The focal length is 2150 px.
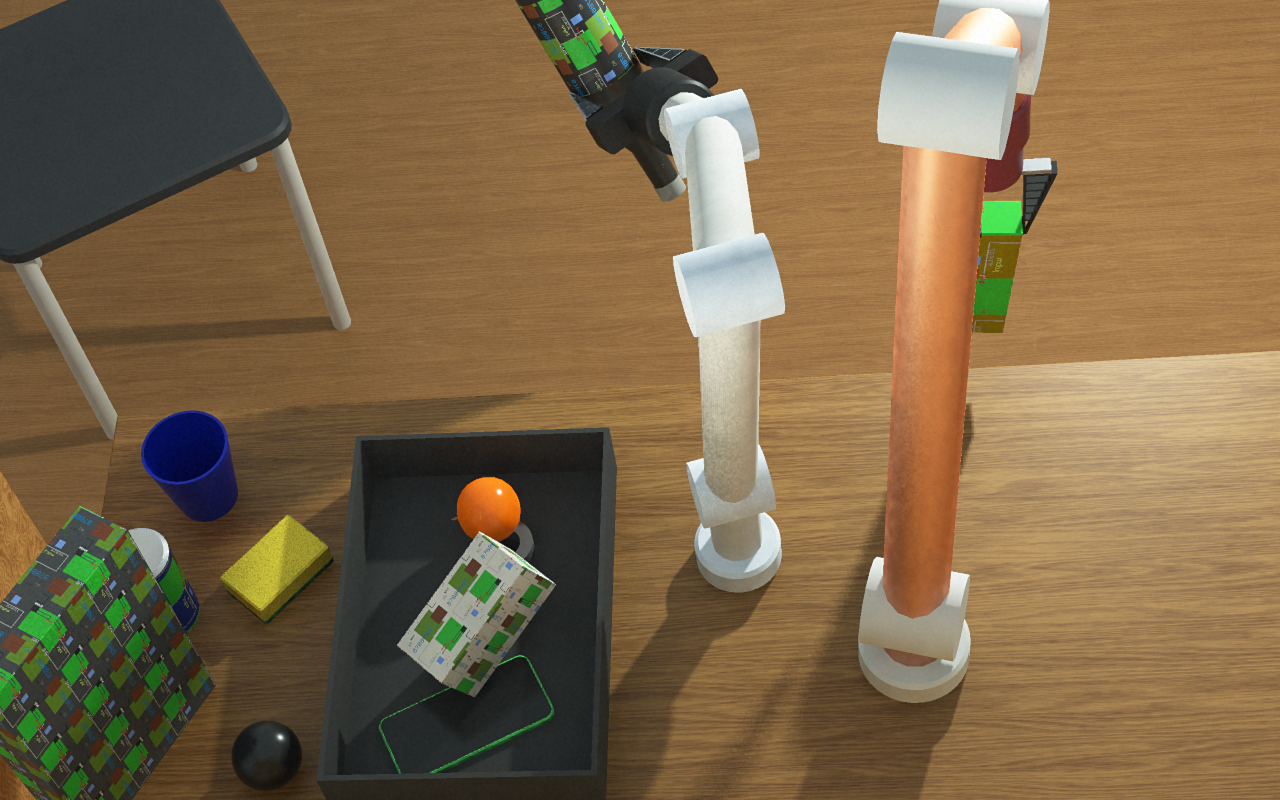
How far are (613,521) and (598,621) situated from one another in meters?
0.159

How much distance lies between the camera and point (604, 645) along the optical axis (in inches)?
81.09

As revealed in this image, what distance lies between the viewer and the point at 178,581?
211.6 centimetres

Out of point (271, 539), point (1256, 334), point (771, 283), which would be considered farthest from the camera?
point (1256, 334)

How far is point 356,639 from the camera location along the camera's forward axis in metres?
2.142

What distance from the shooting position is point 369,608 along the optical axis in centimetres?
216.4

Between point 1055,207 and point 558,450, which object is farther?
point 1055,207

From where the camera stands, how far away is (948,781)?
2003 mm

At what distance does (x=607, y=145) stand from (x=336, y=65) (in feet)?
5.565

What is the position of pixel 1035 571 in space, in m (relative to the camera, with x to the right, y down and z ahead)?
(0.389, 0.169, 2.119)

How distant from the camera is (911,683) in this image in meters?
2.025

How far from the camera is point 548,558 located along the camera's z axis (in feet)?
7.144

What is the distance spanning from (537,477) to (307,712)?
33.9cm

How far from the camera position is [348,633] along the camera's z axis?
6.918 feet

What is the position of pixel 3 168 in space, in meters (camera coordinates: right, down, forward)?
(-0.874, -0.318, 2.957)

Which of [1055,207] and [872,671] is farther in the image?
[1055,207]

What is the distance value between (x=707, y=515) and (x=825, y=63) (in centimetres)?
167.4
